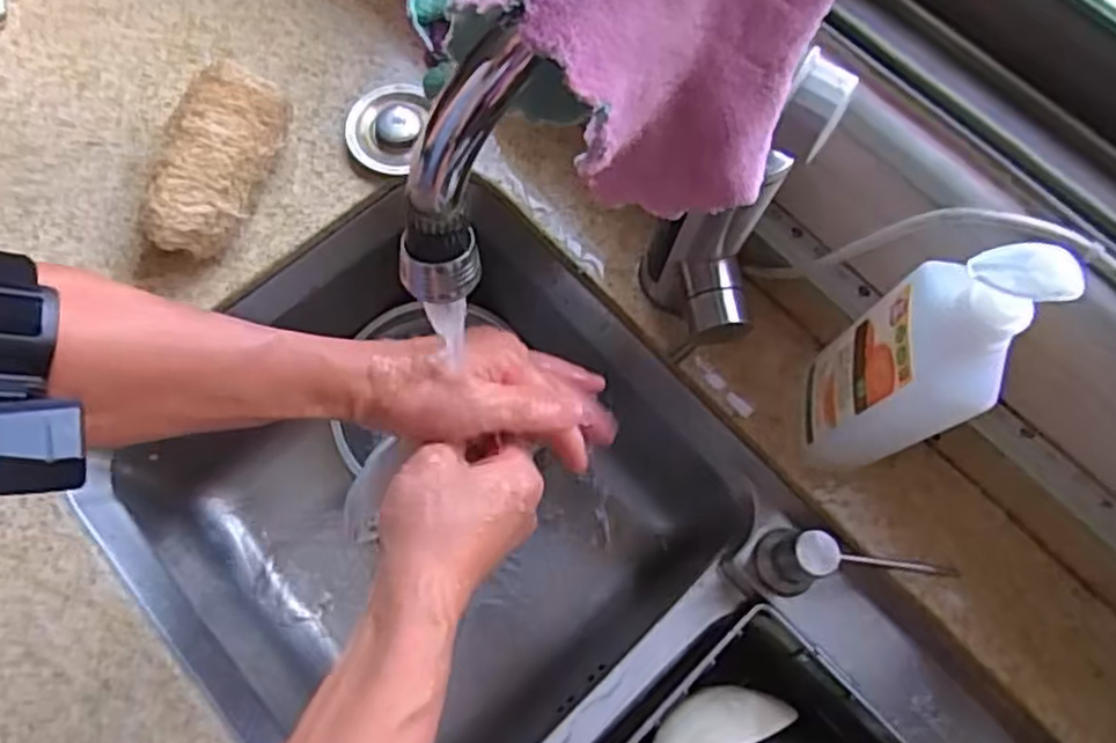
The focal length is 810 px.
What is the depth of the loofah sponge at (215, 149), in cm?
60.2
